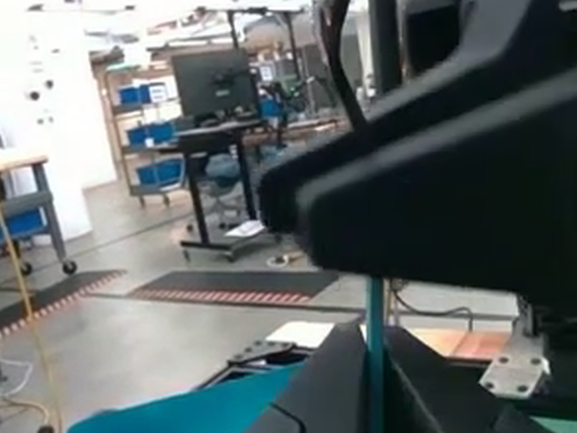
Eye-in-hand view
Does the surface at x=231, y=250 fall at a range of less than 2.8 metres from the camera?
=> No
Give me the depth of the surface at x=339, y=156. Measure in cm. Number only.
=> 11.1
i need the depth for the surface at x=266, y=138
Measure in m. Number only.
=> 4.739
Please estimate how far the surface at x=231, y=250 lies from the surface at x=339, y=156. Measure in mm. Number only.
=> 4645
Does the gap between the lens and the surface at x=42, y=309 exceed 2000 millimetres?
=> Yes
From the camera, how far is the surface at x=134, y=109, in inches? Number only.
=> 234.4
